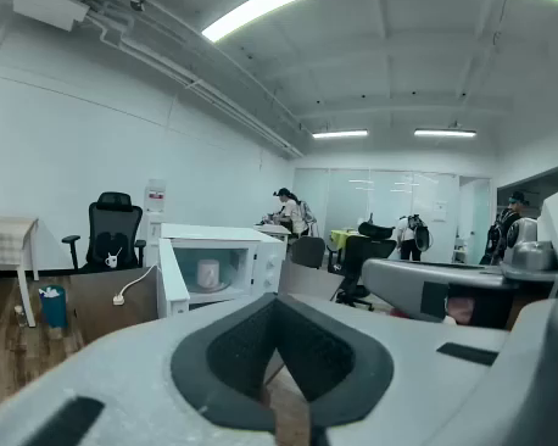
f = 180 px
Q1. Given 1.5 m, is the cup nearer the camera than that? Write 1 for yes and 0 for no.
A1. 1

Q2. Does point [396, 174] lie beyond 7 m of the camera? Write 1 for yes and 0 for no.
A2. 0

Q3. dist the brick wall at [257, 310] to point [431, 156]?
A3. Not in frame

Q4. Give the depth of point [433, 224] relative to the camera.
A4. Approximately 3.65 m

